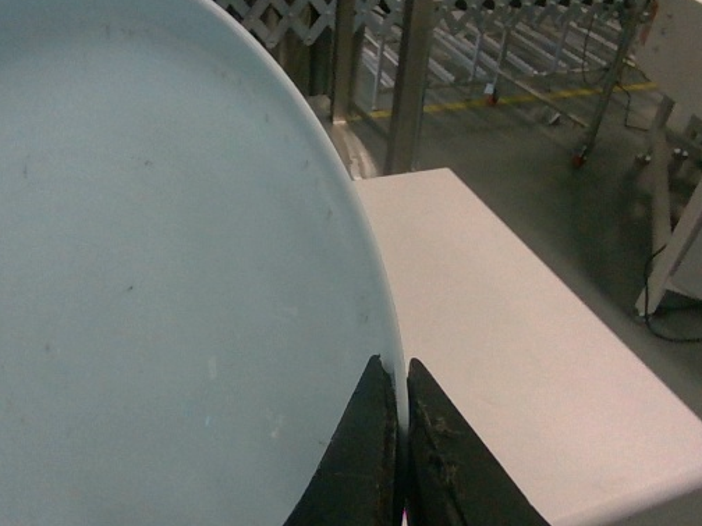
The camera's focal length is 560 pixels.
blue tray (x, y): <110, 281>
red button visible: No
